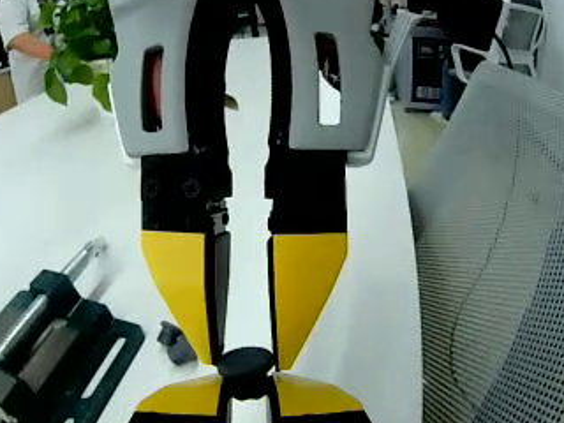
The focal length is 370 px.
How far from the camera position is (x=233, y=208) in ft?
1.238

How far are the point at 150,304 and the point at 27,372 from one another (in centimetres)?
11.1

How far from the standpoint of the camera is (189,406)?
0.085 m

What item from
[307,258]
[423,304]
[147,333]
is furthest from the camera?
[423,304]

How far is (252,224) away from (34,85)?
143.3 centimetres

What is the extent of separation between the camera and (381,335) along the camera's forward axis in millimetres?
236

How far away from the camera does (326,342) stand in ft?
0.769

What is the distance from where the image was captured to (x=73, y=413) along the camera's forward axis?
6.93 inches

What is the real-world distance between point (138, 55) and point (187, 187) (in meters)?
0.044

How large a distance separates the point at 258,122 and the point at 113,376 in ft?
1.546

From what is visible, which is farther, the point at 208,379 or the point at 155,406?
the point at 208,379

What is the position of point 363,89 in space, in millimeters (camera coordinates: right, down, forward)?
(23, -33, 97)

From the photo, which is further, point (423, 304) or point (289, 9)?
point (423, 304)

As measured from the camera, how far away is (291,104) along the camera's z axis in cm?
10.0

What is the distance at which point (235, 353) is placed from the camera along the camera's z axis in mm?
118

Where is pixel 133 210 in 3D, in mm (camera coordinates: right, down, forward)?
(-161, -1, 384)

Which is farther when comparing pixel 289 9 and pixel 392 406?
pixel 392 406

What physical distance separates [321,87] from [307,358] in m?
0.177

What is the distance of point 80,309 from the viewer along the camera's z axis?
0.746ft

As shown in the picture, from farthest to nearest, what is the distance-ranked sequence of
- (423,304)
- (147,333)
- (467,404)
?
1. (423,304)
2. (147,333)
3. (467,404)

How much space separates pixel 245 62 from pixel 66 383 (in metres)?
1.068

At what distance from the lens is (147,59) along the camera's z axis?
0.102m

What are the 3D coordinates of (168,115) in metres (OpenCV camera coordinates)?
(-0.033, -0.028, 0.103)
